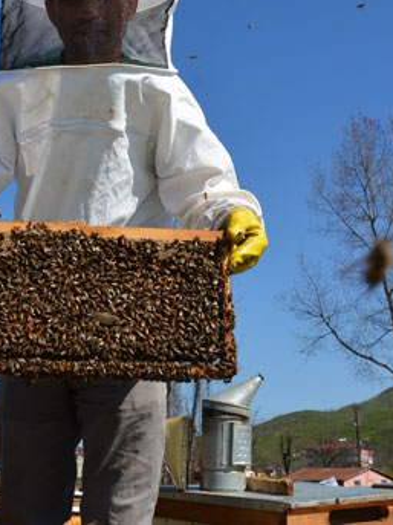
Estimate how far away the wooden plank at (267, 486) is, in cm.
391.2
